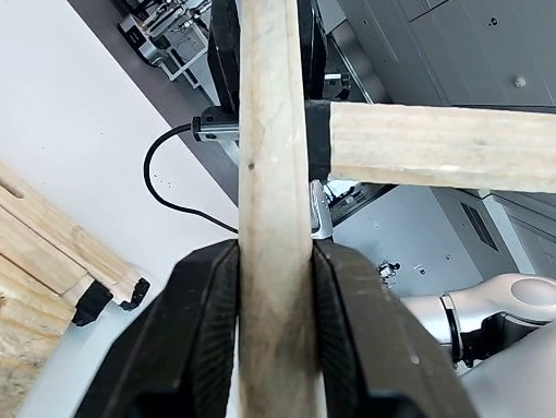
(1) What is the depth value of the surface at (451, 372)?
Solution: 2.0 inches
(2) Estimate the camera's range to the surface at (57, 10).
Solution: 21.5 inches
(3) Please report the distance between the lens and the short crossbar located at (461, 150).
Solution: 4.7 inches
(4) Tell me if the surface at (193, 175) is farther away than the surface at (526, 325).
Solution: yes
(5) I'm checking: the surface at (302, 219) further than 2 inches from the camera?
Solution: yes
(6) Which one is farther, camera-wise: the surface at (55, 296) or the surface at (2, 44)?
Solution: the surface at (2, 44)
